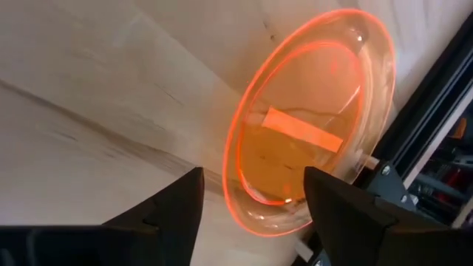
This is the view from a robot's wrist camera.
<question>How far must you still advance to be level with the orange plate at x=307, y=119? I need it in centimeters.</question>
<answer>The approach-axis offset between the TCP and the orange plate at x=307, y=119 is 7.1 centimeters.</answer>
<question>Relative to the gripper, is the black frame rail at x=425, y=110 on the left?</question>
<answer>No.</answer>
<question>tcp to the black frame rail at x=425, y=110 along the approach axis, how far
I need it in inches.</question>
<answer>The along-axis distance from the fingertips to the black frame rail at x=425, y=110 works out to 5.9 inches.</answer>
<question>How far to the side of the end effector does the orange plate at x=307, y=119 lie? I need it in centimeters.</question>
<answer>The lateral offset of the orange plate at x=307, y=119 from the gripper fingertips is 4.1 centimeters right.</answer>
